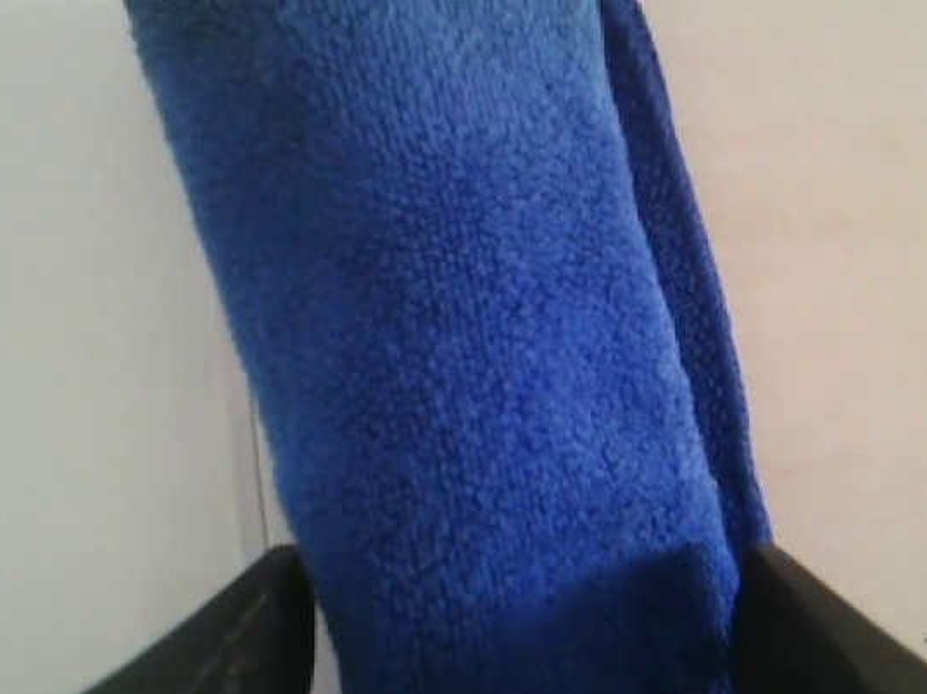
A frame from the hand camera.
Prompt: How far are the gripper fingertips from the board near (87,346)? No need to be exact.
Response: 3 in, roughly.

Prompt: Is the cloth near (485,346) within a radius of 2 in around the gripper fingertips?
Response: Yes

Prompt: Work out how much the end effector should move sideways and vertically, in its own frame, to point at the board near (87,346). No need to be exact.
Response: The gripper should go 3 in to the left and 1 in up.

